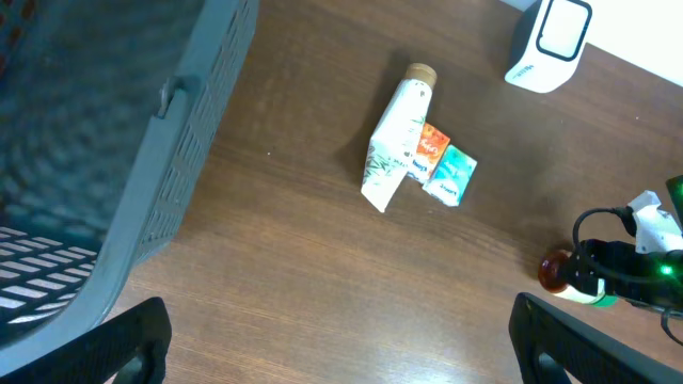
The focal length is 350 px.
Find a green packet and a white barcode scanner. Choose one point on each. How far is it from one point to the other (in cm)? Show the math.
Green packet: pixel (446, 185), depth ≈ 48.8 cm
White barcode scanner: pixel (549, 37), depth ≈ 51.2 cm
Difference across the image ≈ 27.3 cm
Depth difference = 51.2 − 48.8 = 2.4 cm
Straight-line distance = √(difference across the image² + depth difference²) = √(27.3² + 2.4²) = 27.4 cm
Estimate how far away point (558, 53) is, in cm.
51.6
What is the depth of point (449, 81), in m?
0.547
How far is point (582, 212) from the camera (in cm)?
56.6
